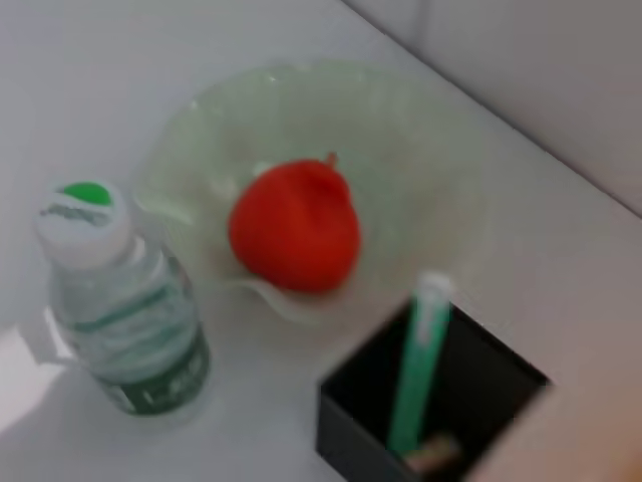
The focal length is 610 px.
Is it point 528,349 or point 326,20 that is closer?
point 528,349

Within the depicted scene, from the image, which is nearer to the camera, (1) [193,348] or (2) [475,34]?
(1) [193,348]

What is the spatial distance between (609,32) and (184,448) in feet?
1.182

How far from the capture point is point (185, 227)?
0.407m

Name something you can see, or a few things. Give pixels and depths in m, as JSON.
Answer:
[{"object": "small beige eraser", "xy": [433, 457], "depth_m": 0.346}]

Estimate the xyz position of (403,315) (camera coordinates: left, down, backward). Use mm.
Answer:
(-35, 34, -281)

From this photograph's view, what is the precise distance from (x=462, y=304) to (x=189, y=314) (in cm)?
19.3

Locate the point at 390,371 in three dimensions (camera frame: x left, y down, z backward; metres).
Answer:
(-0.034, 0.070, -0.330)

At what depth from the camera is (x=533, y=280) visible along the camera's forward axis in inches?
16.26

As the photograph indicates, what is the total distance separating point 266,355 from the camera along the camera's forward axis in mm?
379

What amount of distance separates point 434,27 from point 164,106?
231mm

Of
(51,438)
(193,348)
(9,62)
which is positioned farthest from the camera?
(9,62)

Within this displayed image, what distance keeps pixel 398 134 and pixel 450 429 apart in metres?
0.208

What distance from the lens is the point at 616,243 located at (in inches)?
16.97

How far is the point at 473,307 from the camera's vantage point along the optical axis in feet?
1.314

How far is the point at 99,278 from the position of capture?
0.234 m

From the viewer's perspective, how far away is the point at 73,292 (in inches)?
9.42

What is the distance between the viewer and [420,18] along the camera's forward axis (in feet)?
1.666
